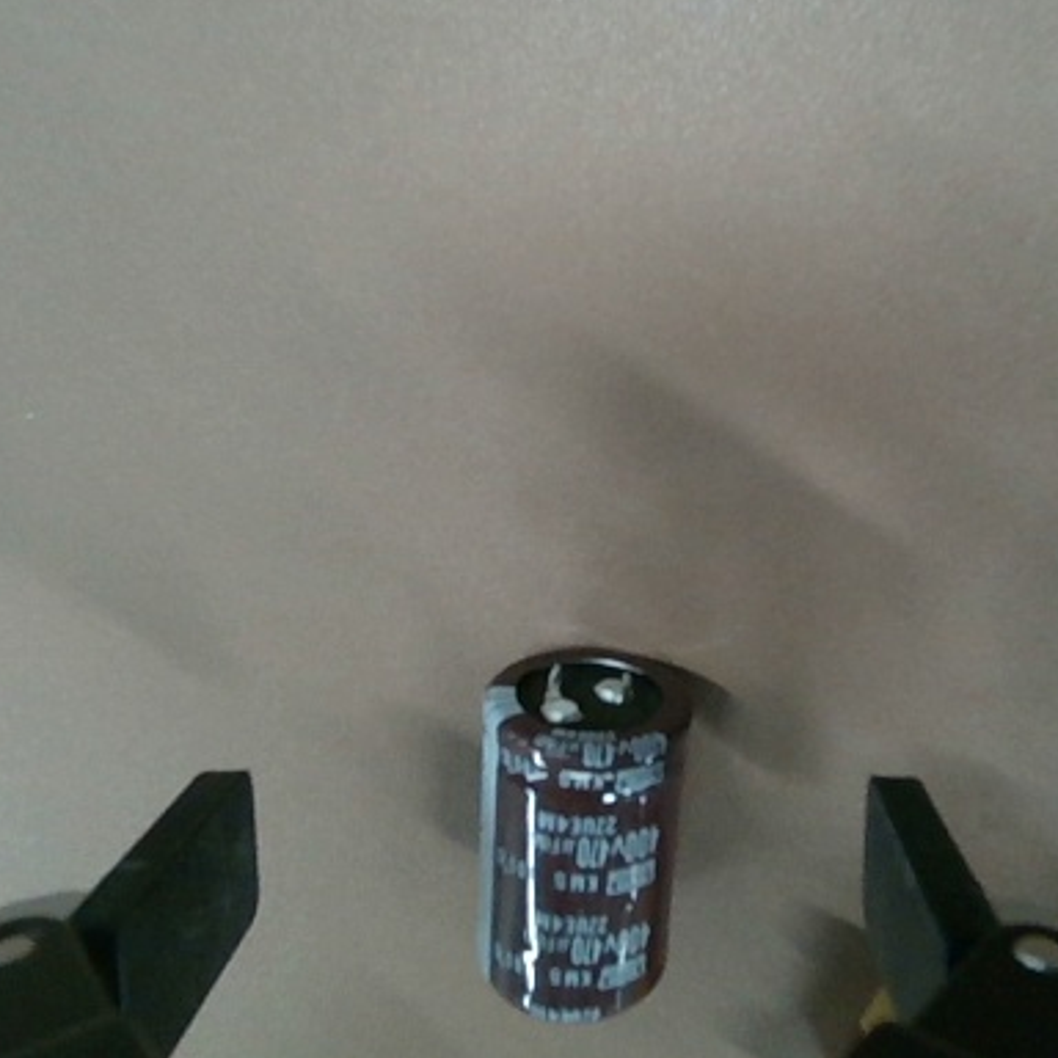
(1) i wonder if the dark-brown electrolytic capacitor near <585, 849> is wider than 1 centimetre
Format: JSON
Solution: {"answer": true}
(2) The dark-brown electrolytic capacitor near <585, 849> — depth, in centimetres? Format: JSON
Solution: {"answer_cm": 14.5}
